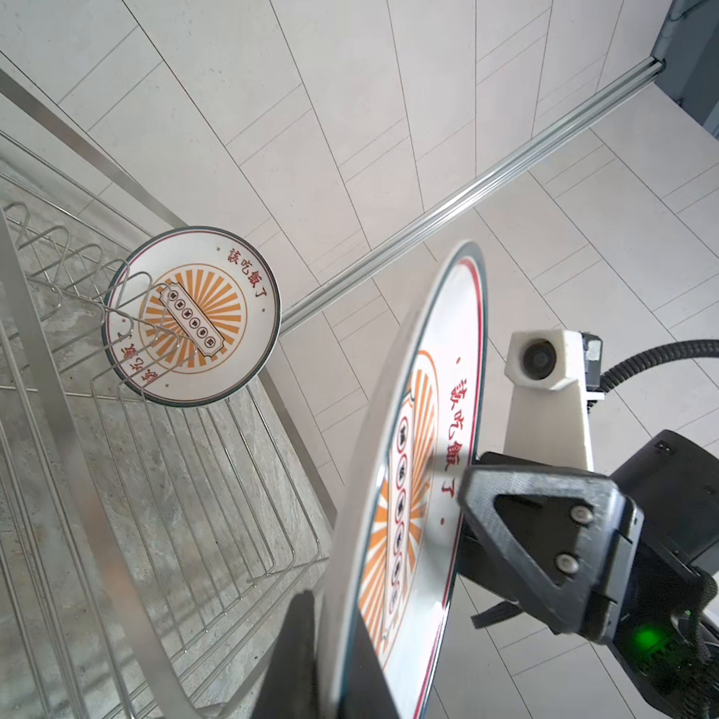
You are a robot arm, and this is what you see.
- I'm curious how wide the plate at (192, 298) is. Report lengths in metres. Digits only.
= 0.170
- Camera-to-plate at (192, 298) range, in metres? Digits only.
= 0.408
